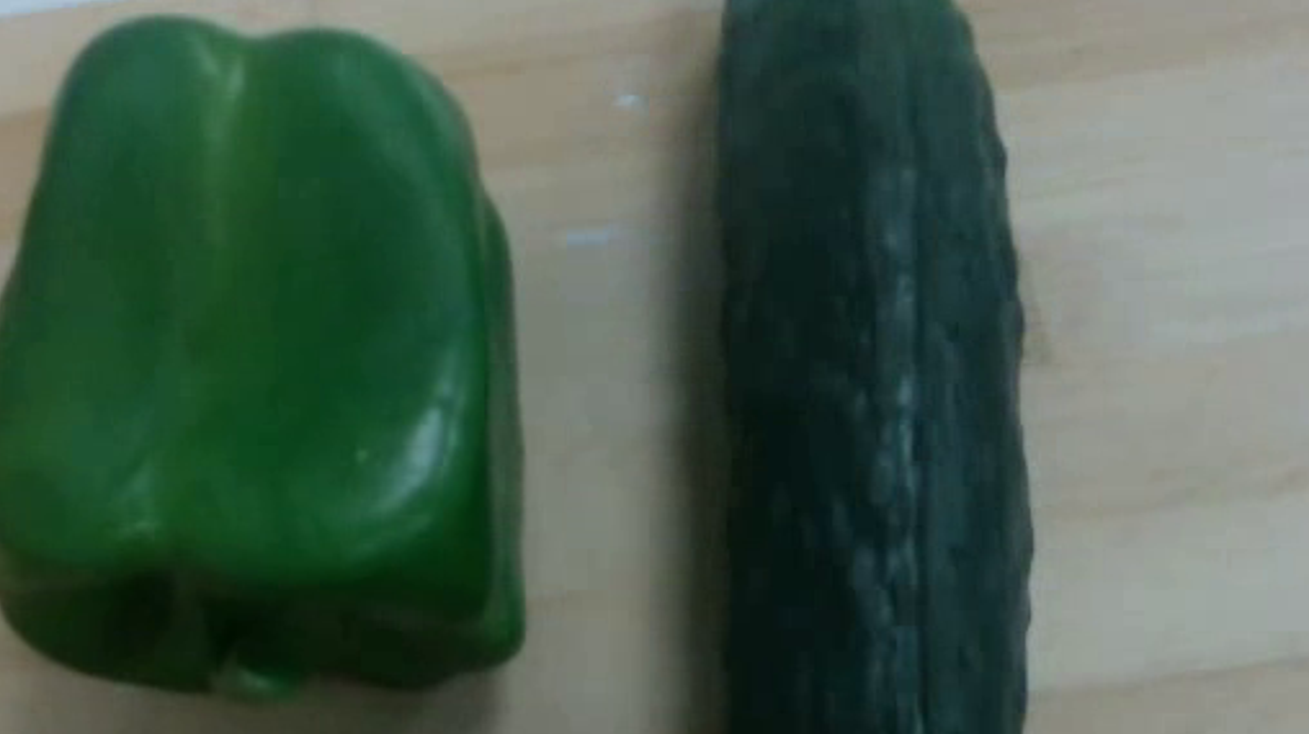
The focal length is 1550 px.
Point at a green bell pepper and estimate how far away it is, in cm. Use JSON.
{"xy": [251, 359], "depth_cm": 17.0}
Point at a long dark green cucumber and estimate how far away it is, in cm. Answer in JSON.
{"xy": [879, 539], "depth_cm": 15.8}
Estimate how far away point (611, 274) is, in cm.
23.4
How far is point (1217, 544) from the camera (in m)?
0.220
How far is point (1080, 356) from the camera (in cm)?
22.8
